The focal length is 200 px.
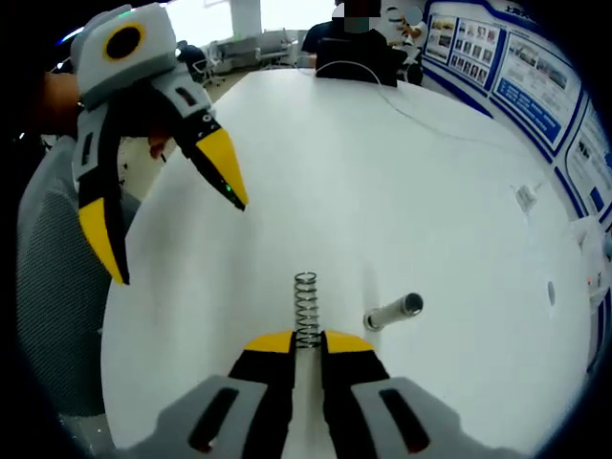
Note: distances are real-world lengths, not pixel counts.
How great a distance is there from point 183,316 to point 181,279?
3.2 centimetres

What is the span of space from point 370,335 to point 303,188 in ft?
0.47

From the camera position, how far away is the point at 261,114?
28.2cm

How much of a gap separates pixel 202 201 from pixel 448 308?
0.830ft

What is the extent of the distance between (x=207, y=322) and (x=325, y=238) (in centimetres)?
11.6

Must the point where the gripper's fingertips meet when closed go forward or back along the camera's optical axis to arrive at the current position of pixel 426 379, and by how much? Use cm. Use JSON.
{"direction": "back", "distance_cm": 2.1}

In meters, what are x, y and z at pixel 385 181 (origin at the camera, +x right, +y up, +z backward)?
(0.083, 0.060, -0.202)

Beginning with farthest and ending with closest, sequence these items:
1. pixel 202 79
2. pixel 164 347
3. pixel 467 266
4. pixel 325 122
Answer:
pixel 202 79
pixel 325 122
pixel 467 266
pixel 164 347

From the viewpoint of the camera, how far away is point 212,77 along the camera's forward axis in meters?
2.48

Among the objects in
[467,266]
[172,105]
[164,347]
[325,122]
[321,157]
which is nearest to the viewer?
[172,105]

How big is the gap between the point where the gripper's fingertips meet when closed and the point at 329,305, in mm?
20

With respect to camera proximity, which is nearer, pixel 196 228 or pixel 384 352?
pixel 384 352

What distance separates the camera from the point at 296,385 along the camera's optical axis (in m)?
0.11

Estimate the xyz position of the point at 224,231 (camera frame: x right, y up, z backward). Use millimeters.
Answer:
(-75, 4, -167)

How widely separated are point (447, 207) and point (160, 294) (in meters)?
0.30

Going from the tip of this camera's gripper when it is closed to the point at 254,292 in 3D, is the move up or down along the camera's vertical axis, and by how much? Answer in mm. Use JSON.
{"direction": "up", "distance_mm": 20}

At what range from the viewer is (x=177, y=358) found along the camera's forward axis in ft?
0.36

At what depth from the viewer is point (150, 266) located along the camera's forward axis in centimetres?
14.6

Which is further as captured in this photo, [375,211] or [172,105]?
[375,211]

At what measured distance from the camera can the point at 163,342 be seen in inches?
4.48

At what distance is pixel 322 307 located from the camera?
13.6cm

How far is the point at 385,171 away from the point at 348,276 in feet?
0.44

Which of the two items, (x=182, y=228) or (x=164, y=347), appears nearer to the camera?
(x=164, y=347)

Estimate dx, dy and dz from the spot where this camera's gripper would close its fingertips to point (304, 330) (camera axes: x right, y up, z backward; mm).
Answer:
(-7, -1, 2)

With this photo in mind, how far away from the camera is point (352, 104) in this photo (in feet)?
1.01

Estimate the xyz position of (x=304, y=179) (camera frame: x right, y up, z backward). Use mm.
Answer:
(-5, 58, -200)

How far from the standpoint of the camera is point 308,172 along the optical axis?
20.5 centimetres
